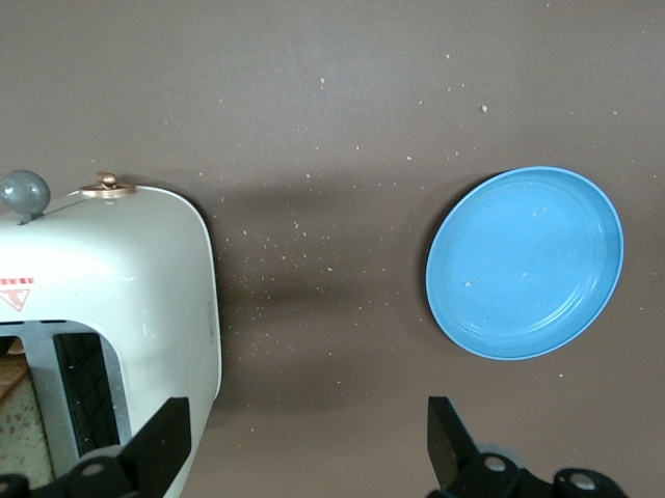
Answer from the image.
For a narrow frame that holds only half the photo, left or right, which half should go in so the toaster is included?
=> left
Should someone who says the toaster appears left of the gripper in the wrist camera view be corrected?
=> no
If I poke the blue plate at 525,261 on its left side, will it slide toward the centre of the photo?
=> no
